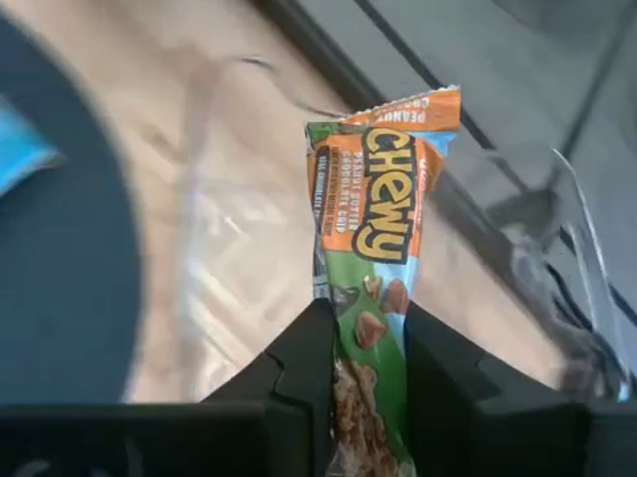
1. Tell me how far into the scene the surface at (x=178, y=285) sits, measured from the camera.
0.246 m
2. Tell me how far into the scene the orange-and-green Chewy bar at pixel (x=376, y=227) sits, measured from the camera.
0.095 m
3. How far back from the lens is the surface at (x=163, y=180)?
0.262 m
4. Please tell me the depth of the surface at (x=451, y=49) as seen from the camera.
1.964 m
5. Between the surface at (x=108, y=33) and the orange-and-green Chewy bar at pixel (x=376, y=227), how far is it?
0.265 m
